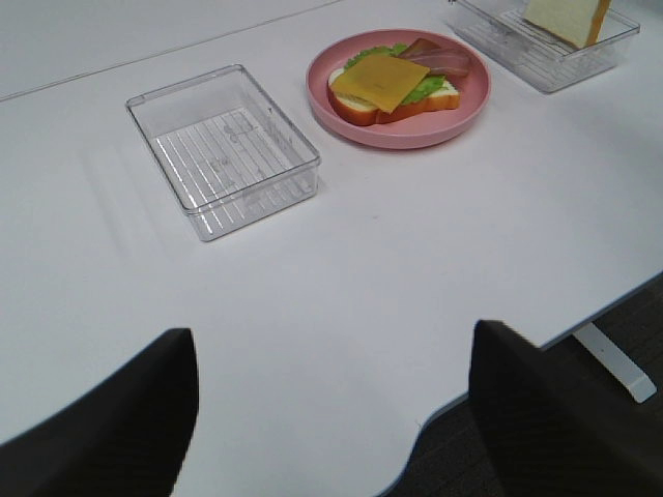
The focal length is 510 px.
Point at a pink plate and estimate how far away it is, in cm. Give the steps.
Location: (429, 128)
Opposite edges: (308, 89), (489, 89)
Span in pixels = 489 − 308 = 181 px
True span ≈ 20.5 cm
Distance = focal length × true span / span in pixels = 510 × 20.5 / 181 = 57.8 cm
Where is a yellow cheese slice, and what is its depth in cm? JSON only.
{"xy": [380, 80], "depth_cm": 57.7}
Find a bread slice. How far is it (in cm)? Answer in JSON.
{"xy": [572, 20], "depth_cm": 64.8}
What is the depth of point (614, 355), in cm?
110.6
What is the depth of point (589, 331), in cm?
114.6
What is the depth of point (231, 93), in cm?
58.7
